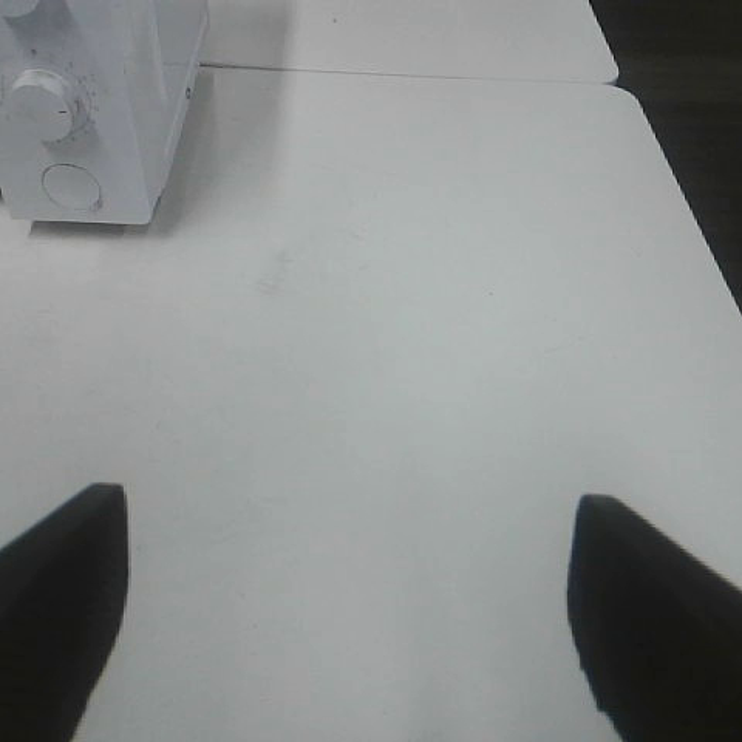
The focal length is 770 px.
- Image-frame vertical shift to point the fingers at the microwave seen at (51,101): up
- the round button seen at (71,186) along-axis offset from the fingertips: 0.403 metres
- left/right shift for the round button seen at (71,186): left by 0.175 metres
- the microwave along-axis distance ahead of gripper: 0.358 metres
